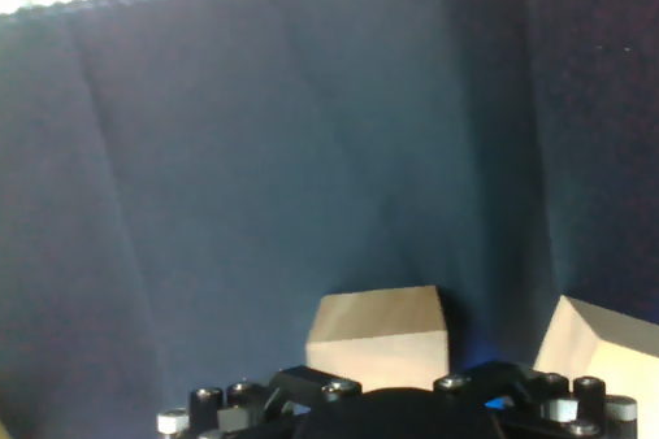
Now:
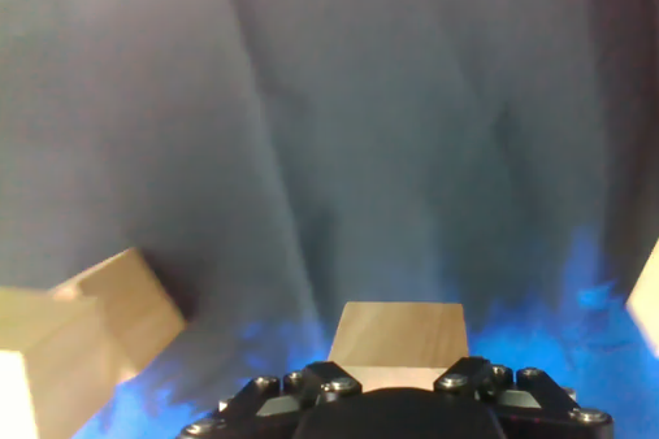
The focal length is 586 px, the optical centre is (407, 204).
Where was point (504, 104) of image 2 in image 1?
[392, 190]
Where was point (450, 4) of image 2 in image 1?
[331, 89]
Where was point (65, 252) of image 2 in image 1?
out of view
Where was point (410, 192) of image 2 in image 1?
[295, 284]
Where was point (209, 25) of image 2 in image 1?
[65, 107]
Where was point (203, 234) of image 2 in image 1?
[57, 338]
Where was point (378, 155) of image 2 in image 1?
[260, 244]
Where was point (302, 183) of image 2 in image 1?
[173, 278]
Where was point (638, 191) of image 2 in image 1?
[530, 275]
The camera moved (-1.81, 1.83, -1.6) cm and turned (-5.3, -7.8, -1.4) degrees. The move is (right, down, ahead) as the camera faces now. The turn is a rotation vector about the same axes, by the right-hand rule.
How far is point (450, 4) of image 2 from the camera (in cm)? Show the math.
Same point in image 1: (331, 89)
Lens distortion: small
Corrected for the turn = (331, 89) rotated by (5.3, 7.8, 1.4) degrees = (414, 32)
Disparity in x = 414 − 450 = -36 px
Pixels from centre = 414 − 407 = 7 px
Depth = (focal length × move right − pixels from centre × move ahead) / disparity = (586 × (-1.81) − 7 × (-1.6)) / (-36) = (-1060.66 − (-11.2)) / (-36) = -1049.46 / (-36) = 29.2 cm
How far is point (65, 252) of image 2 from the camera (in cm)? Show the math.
Same point in image 1: out of view, so can't triangulate
Estimated depth ≈ 36.2 cm
